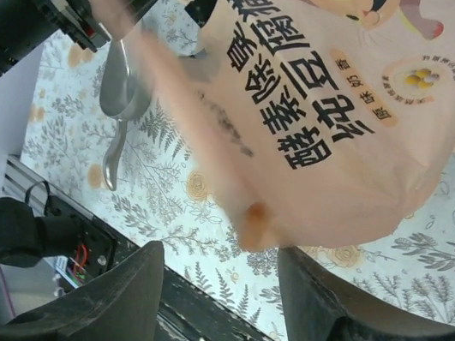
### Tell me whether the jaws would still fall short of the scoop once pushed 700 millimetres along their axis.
nope

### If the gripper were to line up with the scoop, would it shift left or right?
left

